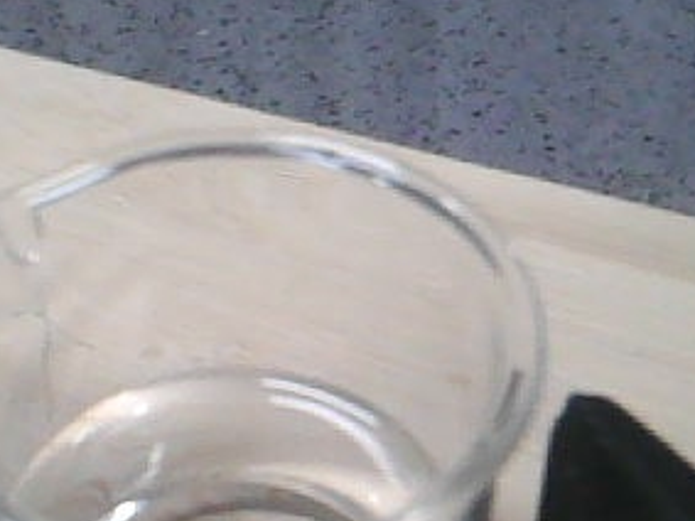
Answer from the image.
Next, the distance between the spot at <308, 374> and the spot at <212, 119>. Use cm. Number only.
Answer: 6.9
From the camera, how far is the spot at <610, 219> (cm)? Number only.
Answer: 20.1
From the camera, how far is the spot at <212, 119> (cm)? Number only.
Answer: 22.0
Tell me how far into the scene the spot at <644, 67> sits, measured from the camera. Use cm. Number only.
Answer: 27.5
